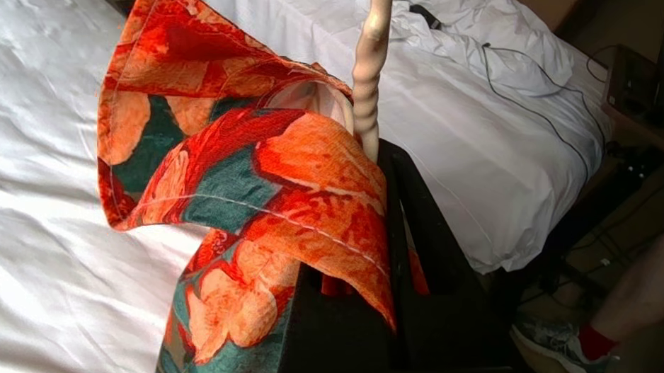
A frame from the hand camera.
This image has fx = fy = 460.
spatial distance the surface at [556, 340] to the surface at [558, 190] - 54 centimetres
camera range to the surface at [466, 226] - 108 centimetres
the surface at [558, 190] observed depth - 106 centimetres
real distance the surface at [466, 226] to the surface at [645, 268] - 49 centimetres
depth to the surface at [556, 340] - 134 centimetres
